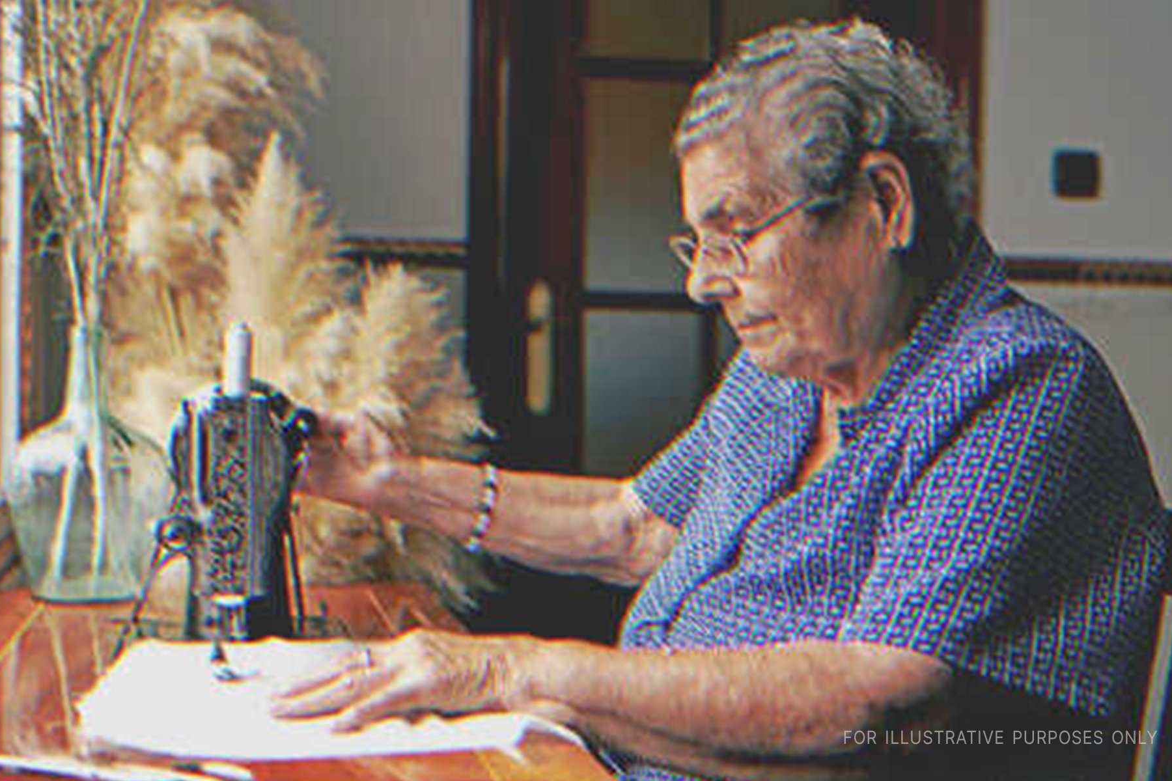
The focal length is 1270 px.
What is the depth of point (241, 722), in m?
0.904
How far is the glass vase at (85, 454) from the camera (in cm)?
146.7
